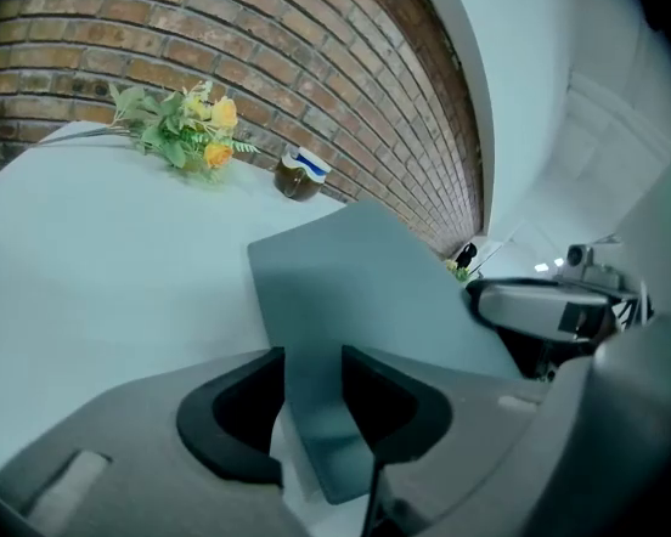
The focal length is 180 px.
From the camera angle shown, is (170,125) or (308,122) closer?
(170,125)

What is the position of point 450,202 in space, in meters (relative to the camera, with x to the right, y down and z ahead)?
(0.849, -0.471, 1.200)

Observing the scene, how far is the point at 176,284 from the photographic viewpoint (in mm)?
103

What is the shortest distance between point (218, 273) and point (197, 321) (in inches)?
1.79

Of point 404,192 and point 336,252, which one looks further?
point 404,192

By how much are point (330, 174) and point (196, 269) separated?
0.576 meters

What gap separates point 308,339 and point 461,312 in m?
0.106

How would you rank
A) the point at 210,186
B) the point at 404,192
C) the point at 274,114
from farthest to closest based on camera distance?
the point at 404,192, the point at 274,114, the point at 210,186

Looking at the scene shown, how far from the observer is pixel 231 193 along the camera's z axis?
0.729 ft

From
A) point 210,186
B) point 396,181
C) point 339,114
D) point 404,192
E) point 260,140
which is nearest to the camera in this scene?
point 210,186

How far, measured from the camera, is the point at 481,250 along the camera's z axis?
2367mm

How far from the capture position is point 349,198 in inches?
28.55

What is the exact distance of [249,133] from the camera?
1.186 ft

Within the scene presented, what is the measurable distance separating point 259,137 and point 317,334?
1.642 ft

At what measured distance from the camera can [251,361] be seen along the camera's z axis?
0.073 m

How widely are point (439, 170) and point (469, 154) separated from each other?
286 mm

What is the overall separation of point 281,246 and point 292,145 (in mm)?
451

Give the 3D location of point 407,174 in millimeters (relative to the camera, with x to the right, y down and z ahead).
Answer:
(342, -430, 770)

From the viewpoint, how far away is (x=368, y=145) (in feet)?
1.837

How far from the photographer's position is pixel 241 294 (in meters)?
0.138

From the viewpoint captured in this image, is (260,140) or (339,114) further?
(339,114)

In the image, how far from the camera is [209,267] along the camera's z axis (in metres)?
0.131

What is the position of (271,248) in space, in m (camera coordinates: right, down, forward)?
(-0.053, -0.017, 0.146)
